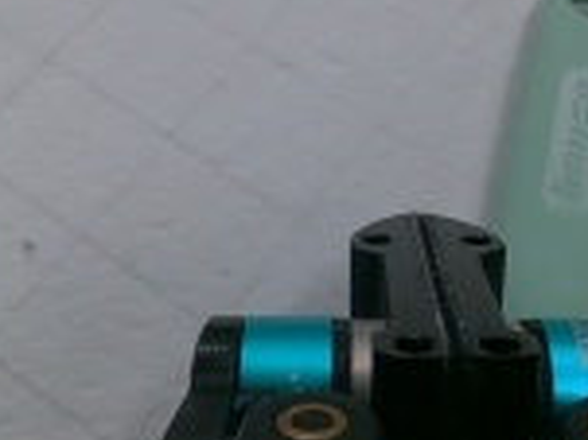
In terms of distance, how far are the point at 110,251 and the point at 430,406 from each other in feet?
0.191

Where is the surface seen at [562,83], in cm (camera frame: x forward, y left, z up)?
(12.6, -4.1, 2.1)

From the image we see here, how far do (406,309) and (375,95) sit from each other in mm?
55

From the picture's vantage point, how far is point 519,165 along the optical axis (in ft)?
0.397

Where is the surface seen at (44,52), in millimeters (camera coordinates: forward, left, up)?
(133, 38, 26)

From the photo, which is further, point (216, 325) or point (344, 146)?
point (344, 146)

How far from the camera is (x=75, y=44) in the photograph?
0.134 metres

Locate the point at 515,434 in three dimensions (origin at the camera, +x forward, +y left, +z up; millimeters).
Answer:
(74, -20, -19)

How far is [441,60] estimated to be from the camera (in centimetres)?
13.2

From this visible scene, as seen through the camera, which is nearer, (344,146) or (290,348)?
(290,348)

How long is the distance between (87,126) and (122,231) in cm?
1.8

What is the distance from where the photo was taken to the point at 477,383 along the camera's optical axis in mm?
74

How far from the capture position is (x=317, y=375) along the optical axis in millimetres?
80

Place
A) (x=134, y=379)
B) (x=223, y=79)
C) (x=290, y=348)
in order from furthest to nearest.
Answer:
(x=223, y=79), (x=134, y=379), (x=290, y=348)

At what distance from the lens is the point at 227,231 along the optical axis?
0.119 m

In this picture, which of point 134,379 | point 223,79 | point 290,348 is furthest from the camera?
point 223,79

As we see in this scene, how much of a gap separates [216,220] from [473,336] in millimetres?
53

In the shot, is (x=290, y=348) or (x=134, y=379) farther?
(x=134, y=379)

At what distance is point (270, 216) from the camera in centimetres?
12.0

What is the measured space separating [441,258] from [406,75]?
1.93 inches

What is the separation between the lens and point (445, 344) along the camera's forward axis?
0.251 ft

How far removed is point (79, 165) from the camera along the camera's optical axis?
0.407 ft

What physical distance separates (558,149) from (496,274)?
3.7cm
